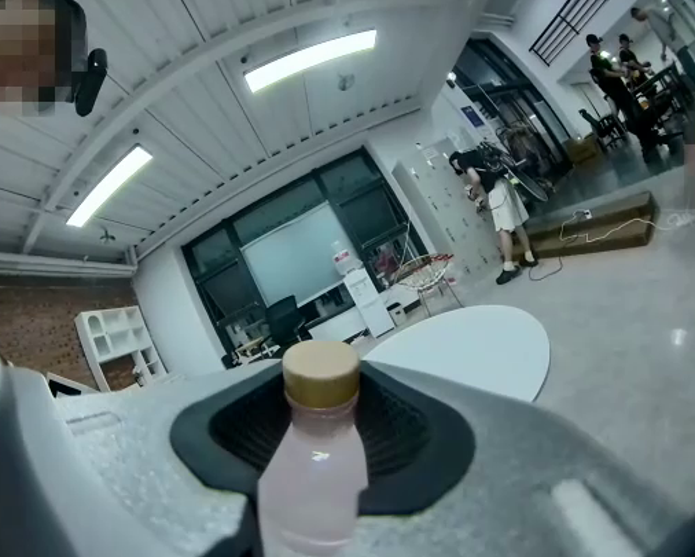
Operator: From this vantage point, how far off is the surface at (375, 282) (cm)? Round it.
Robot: about 309 centimetres
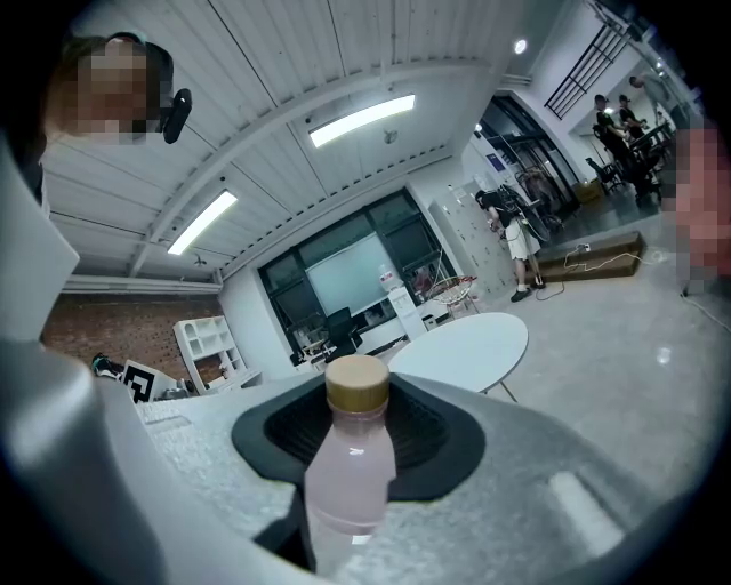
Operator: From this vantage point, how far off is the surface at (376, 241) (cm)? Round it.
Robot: about 328 centimetres
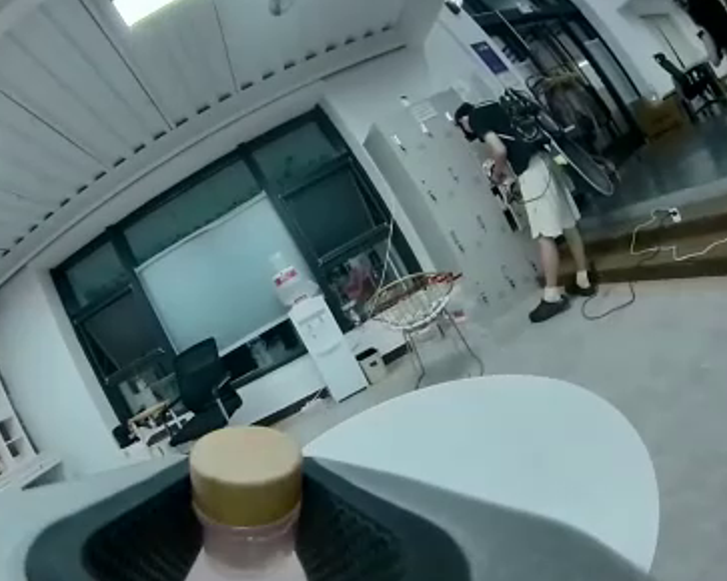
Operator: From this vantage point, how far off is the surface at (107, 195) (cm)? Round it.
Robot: about 210 centimetres
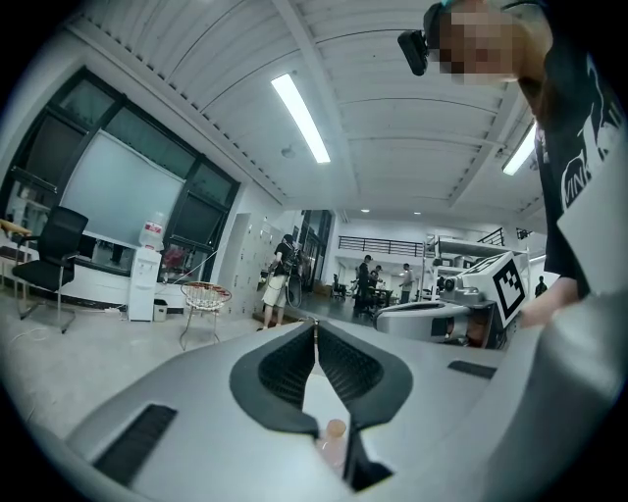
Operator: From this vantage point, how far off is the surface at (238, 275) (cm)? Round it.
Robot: about 225 centimetres
